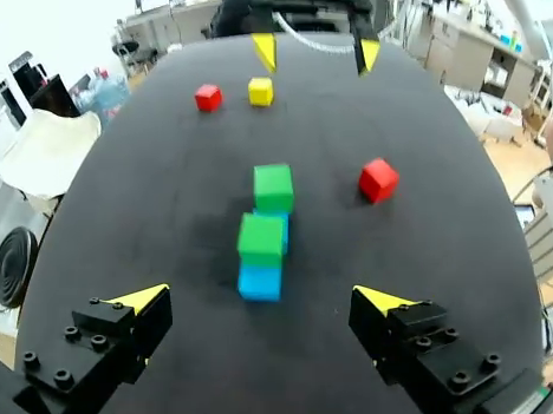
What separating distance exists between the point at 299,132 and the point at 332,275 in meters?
0.20

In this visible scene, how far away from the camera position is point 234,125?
1.125ft

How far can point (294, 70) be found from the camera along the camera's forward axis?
438 mm

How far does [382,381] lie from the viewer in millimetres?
158

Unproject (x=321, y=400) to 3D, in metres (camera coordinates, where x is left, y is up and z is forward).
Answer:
(-0.040, -0.157, 0.155)

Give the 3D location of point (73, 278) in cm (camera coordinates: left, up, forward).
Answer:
(23.9, -8.9, 21.4)

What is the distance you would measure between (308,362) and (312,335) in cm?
2.4

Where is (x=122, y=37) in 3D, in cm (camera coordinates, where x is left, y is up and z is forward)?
(167.6, 188.7, 187.3)

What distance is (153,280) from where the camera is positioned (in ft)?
0.72

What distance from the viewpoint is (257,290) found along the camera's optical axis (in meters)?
0.18

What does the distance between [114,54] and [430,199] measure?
118.70 inches

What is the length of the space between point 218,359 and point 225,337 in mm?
21

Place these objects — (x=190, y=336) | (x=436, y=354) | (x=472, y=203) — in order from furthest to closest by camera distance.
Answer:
(x=472, y=203)
(x=190, y=336)
(x=436, y=354)

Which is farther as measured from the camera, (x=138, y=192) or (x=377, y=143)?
(x=377, y=143)

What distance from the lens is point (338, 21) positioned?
2061 mm

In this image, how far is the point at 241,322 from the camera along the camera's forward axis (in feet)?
0.65

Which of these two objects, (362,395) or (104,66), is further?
(104,66)

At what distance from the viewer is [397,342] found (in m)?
0.07

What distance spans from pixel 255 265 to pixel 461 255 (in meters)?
0.22

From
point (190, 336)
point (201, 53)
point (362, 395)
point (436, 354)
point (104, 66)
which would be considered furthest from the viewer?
point (104, 66)

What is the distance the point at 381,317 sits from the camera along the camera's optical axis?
7.9cm

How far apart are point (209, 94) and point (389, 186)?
28.7cm

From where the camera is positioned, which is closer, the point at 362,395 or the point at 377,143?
the point at 362,395
